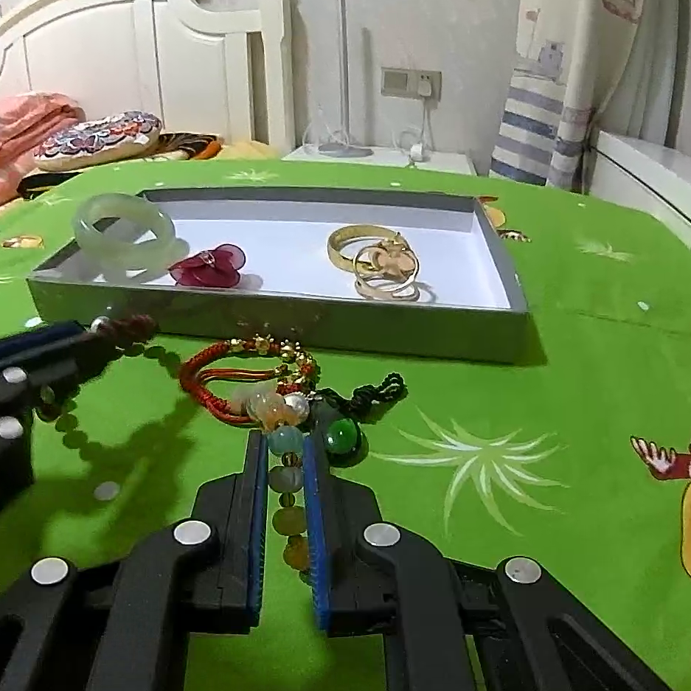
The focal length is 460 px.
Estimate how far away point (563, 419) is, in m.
0.18
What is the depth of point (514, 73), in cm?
81.4
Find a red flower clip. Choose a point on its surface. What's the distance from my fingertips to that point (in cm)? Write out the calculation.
Where the fingertips would meet: at (285, 460), depth ~ 12.9 cm
Red flower clip: at (210, 268), depth ~ 26.9 cm
Forward = object depth - fingertip depth = 26.9 - 12.9 = 14.0 cm
Right of the fingertips ~ -4.4 cm
Down from the fingertips ~ -7.6 cm
Straight-line distance = sqrt(forward**2 + right**2 + down**2) = sqrt(14.0**2 + (-4.4)**2 + (-7.6)**2) = 16.5 cm
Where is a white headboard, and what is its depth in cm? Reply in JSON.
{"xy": [124, 38], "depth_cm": 123.6}
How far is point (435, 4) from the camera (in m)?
0.97
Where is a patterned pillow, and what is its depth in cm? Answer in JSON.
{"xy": [120, 135], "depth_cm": 104.4}
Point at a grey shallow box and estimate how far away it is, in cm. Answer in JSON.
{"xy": [296, 304], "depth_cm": 22.1}
